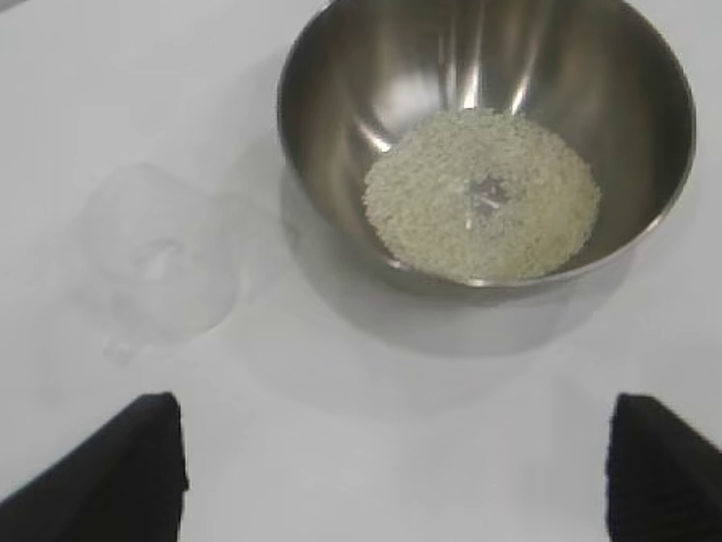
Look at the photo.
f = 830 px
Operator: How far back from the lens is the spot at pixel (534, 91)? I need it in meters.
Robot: The spot at pixel (534, 91) sits about 0.499m away.
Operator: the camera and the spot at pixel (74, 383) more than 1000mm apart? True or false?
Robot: false
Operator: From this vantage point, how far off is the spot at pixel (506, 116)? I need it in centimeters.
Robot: Close to 50.8cm.
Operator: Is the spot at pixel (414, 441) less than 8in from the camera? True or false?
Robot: false
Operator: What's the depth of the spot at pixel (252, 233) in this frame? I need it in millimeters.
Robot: It's roughly 481mm from the lens.
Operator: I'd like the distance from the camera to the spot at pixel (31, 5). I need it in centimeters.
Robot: It's about 56.3cm away.
